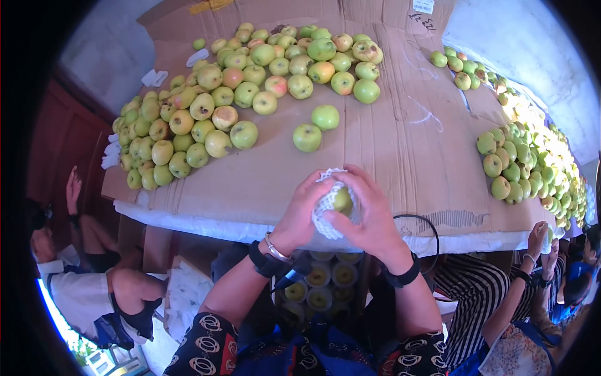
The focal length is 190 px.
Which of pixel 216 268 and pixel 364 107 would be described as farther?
pixel 364 107

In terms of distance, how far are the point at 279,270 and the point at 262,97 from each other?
13.86 inches

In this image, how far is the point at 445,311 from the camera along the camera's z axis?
64.1 centimetres

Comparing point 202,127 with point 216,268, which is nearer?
point 216,268

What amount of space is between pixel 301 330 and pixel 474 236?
0.480 metres

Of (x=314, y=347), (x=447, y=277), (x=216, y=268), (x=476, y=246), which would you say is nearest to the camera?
(x=314, y=347)

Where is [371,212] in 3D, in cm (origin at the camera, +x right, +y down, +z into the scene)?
(6.7, 2.3, 24.0)

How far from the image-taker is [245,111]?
0.424 m

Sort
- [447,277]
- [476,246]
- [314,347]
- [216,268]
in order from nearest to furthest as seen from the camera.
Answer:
1. [314,347]
2. [216,268]
3. [476,246]
4. [447,277]

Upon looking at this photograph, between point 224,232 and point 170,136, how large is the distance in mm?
282

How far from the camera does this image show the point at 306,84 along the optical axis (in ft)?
1.282

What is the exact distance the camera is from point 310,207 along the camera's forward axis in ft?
0.823

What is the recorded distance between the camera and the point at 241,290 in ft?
0.818

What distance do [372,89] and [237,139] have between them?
32.4 centimetres

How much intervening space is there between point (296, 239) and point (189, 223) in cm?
28.7

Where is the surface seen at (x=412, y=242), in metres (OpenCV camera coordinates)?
(0.196, 0.102, 0.361)

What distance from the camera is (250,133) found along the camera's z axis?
1.219 feet

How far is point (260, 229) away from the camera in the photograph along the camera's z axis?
371mm

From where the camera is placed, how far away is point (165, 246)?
0.608m

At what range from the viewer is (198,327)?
0.198m

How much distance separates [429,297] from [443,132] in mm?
400

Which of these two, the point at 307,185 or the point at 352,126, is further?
the point at 352,126

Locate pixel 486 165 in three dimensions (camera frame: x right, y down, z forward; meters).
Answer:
(0.457, -0.078, 0.369)
